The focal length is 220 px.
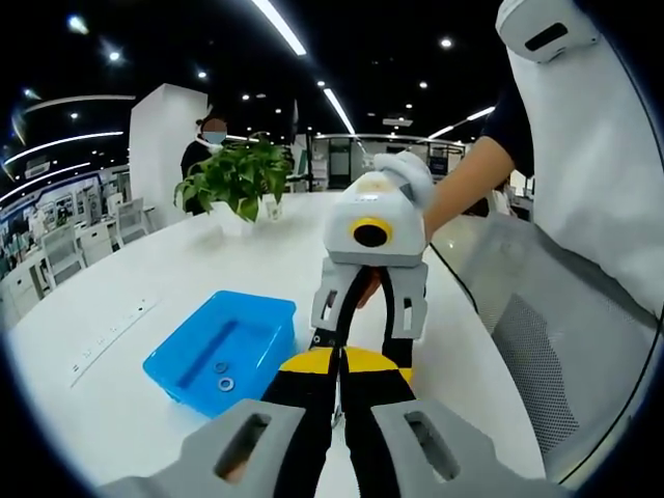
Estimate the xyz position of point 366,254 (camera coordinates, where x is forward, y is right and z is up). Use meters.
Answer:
(0.164, 0.023, -0.004)

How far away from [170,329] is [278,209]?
633 mm

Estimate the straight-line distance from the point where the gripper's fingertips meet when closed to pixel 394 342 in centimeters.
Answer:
4.9

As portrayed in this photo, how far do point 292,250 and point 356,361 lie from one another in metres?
0.49

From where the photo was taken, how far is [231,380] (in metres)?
0.19

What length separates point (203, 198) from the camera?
58.6 cm

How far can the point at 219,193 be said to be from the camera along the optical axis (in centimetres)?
55.4

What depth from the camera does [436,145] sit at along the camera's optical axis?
16.732 feet

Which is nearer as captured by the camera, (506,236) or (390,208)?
(390,208)

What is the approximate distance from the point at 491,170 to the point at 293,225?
68.7 centimetres

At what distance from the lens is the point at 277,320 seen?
26.6 centimetres

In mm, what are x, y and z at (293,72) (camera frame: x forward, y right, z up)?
(2756, -733, 3018)

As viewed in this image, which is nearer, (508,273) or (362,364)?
(362,364)

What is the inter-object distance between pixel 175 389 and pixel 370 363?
0.565 feet

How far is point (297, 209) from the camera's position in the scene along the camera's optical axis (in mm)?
1108

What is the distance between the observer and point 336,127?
5.24 metres

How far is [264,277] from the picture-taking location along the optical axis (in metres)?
0.43

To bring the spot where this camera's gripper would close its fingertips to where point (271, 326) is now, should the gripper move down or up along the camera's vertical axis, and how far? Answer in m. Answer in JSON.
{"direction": "down", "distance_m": 0.044}

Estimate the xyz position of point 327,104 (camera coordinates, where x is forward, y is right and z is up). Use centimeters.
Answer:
(420.3, -20.5, 332.4)

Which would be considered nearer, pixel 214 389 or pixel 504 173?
pixel 214 389

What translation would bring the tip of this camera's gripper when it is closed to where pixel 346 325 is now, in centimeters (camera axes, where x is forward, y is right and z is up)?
(5.1, 0.4, -0.1)

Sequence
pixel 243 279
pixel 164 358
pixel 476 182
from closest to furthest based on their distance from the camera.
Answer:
pixel 164 358 < pixel 476 182 < pixel 243 279

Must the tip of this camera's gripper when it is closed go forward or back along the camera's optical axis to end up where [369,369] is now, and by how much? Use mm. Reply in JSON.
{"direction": "back", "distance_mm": 34}

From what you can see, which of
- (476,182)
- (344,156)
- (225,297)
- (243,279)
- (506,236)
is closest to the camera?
(476,182)

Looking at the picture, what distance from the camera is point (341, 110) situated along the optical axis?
4.46 metres

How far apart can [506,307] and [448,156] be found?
6240mm

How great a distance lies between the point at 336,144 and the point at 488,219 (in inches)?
220.26
